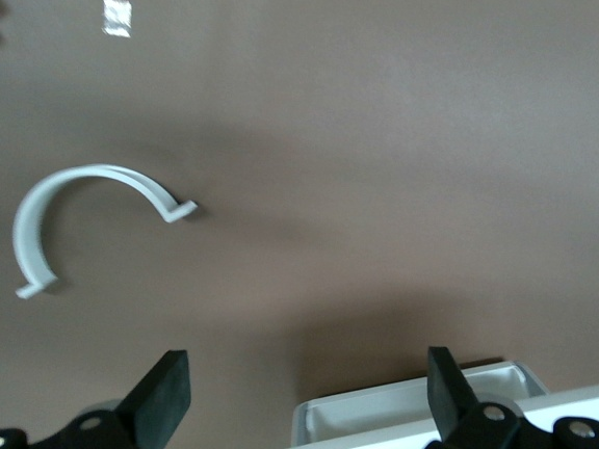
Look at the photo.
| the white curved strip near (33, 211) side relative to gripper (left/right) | left |
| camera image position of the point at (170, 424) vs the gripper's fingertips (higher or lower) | lower |
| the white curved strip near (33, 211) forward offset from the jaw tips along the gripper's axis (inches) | 9 |
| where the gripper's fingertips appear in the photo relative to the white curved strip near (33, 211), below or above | below |
